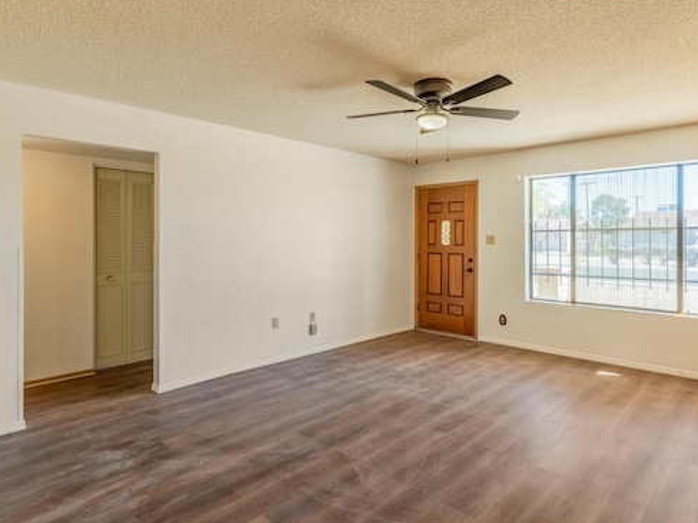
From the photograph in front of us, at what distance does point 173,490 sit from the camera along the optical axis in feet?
7.86

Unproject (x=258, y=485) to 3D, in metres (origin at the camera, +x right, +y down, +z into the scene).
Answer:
(-0.50, 1.24, 2.44)

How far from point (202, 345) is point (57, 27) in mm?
2760

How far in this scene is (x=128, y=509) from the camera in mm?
2232

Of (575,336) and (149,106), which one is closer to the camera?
(149,106)

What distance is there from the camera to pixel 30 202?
4.41 m

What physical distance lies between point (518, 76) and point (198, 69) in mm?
2175

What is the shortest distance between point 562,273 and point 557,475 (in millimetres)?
3234

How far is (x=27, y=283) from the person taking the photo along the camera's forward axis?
173 inches

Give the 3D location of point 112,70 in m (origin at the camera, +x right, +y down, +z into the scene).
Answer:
(-1.57, -1.27, 3.05)

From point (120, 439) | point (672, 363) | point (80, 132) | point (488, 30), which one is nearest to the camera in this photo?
point (488, 30)

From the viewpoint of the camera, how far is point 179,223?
413 cm

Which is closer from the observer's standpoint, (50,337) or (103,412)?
(103,412)

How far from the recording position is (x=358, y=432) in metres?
3.08

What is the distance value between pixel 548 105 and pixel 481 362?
8.91 ft

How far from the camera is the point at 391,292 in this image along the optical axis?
6295 mm

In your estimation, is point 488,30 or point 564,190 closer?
point 488,30

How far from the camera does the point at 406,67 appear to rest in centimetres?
290

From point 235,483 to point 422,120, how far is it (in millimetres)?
2687

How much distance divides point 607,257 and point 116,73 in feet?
16.3

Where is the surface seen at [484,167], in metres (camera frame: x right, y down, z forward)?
(1.79, -1.23, 5.71)

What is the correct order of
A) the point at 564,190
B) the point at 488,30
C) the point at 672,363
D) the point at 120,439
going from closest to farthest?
the point at 488,30 < the point at 120,439 < the point at 672,363 < the point at 564,190

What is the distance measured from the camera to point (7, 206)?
10.6 ft
